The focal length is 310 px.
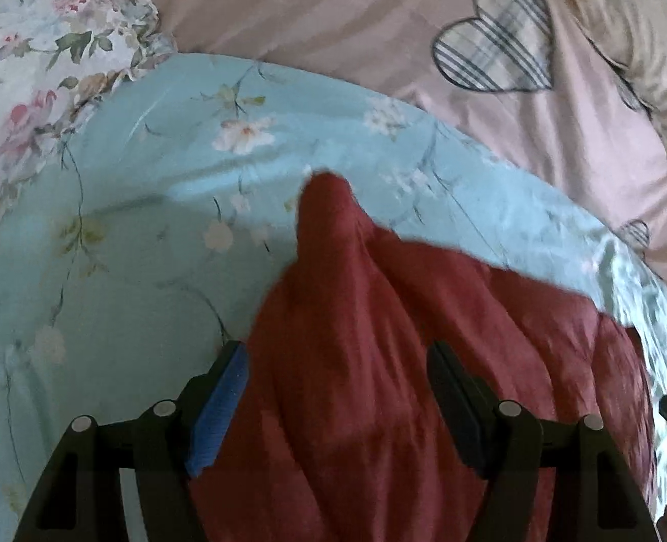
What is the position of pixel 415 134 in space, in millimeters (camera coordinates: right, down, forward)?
(108, -181, 379)

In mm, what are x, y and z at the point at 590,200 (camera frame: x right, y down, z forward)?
(505, -136, 450)

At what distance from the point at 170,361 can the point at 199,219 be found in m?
0.130

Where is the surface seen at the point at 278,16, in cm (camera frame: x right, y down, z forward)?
(-7.4, -33.2, 30.6)

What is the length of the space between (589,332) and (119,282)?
1.339ft

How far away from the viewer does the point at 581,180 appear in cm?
42.3

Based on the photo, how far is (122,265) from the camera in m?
0.217

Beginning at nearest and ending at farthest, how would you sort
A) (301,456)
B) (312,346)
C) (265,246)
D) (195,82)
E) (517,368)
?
(301,456) → (312,346) → (517,368) → (265,246) → (195,82)

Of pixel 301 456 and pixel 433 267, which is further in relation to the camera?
pixel 433 267

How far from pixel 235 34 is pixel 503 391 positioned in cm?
49.5

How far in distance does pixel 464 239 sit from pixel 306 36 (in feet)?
1.109

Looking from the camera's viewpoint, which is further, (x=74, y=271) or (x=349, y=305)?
(x=74, y=271)

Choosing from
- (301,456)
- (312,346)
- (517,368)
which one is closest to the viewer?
(301,456)

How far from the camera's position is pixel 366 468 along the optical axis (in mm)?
116

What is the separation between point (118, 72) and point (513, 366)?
53.5 centimetres

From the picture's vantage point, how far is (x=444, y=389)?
0.294 ft

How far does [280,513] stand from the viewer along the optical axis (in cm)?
10.2

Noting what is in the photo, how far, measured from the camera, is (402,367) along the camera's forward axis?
0.148 m

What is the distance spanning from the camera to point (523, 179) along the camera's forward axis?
1.418 ft

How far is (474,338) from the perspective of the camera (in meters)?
0.165

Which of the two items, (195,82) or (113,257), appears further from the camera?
(195,82)

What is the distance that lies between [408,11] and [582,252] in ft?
1.557

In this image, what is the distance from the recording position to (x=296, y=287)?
16.7 centimetres
